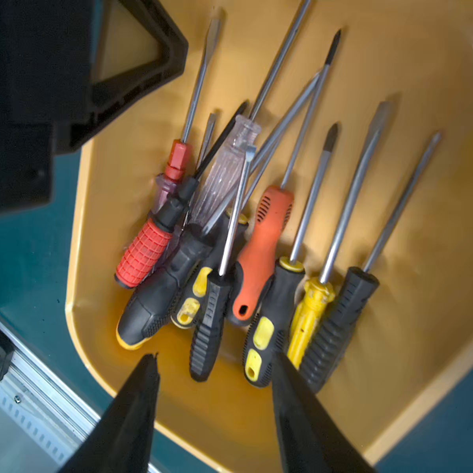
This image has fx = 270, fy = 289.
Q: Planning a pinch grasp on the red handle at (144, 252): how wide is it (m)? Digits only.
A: 0.018
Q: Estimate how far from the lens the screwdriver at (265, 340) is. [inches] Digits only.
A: 6.2
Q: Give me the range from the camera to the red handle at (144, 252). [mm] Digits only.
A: 153
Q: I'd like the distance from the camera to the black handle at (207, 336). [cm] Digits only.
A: 16.1
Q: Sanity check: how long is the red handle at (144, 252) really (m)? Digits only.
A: 0.040
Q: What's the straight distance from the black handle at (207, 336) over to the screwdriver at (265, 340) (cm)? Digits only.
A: 3.5
